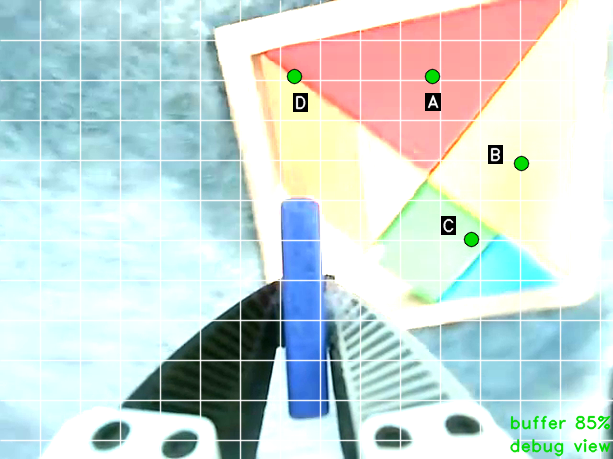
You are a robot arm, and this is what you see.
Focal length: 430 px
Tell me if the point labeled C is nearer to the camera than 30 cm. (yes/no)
Yes
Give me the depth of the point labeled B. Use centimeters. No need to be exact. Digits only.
15
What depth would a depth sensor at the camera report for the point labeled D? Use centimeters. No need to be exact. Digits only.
14
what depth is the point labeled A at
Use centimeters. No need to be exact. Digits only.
14
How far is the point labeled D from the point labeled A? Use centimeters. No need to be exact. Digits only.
4
